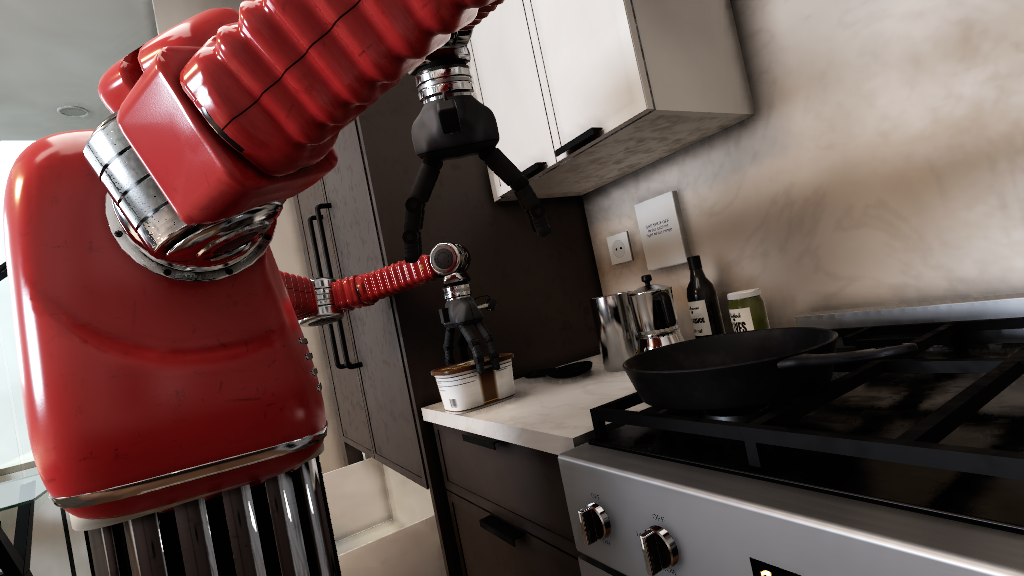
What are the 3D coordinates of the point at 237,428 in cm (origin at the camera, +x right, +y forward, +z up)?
(-24.3, 44.2, -12.4)

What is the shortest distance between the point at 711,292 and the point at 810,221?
0.236 meters

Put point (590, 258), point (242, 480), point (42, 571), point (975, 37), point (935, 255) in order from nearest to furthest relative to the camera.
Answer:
point (242, 480), point (975, 37), point (935, 255), point (590, 258), point (42, 571)

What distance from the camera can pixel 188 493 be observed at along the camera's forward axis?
436 mm

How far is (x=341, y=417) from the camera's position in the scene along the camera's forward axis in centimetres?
193.9

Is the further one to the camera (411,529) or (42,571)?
(42,571)

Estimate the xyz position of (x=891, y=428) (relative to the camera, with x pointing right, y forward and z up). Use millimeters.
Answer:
(382, 503, -142)

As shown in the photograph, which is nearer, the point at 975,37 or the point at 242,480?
the point at 242,480

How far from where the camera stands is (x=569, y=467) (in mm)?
638

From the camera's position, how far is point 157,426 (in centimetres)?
41.1

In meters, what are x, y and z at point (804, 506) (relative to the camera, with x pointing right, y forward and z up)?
(0.234, 0.399, -0.175)

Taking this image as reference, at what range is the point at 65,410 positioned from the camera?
38.8 cm

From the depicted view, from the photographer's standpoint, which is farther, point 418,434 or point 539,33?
point 418,434

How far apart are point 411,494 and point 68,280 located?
4.880ft

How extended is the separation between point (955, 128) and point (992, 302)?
273mm

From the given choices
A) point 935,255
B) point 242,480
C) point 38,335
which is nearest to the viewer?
point 38,335

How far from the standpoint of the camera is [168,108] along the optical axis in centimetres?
29.5

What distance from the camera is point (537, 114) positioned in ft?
3.720

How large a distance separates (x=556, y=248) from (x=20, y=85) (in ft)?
10.073

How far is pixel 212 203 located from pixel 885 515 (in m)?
0.513

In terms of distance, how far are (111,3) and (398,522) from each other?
251.6cm

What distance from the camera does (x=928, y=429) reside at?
39.0cm

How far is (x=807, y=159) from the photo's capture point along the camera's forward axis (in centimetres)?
96.5
